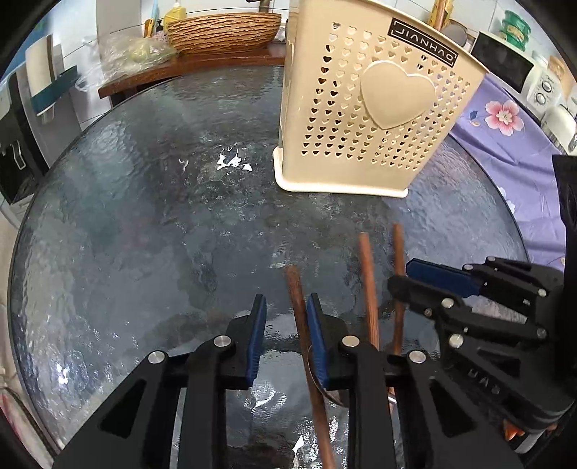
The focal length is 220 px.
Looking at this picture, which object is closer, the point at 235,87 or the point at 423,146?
the point at 423,146

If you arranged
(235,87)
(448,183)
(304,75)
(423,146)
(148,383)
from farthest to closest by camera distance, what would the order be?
(235,87), (448,183), (423,146), (304,75), (148,383)

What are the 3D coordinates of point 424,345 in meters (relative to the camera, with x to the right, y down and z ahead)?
(0.101, 0.076, 0.128)

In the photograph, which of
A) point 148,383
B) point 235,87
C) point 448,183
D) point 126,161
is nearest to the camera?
point 148,383

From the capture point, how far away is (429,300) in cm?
10.4

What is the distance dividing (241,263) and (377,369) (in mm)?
108

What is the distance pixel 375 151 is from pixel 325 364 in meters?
0.147

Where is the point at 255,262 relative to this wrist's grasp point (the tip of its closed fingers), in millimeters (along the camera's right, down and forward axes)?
(-21, -22, 16)

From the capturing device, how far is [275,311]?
0.431 feet

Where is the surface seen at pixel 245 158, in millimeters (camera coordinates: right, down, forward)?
(-41, -81, 199)

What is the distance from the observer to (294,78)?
10.1 centimetres

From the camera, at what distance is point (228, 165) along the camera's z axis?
19.1 cm

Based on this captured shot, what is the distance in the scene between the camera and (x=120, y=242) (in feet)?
0.452

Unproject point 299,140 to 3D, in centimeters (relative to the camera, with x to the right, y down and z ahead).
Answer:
(0.8, -7.0, 13.9)

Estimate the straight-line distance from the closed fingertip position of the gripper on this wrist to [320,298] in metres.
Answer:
0.023

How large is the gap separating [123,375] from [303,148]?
19.7cm

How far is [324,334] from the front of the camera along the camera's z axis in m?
0.083

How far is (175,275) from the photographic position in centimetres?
13.3

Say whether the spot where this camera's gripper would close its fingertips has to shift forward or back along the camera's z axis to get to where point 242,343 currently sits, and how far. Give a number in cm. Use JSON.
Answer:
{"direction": "back", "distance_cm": 5.3}

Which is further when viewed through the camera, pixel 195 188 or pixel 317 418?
pixel 195 188

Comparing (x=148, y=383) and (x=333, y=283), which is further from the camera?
(x=333, y=283)

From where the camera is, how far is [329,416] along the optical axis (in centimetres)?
10.0

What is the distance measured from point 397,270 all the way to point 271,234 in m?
0.101

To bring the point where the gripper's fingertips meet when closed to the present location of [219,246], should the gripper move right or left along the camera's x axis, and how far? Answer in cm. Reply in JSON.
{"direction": "left", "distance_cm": 4.8}

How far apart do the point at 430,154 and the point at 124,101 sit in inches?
19.12

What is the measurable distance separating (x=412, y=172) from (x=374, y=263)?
93 mm

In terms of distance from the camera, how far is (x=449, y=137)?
13.43 inches
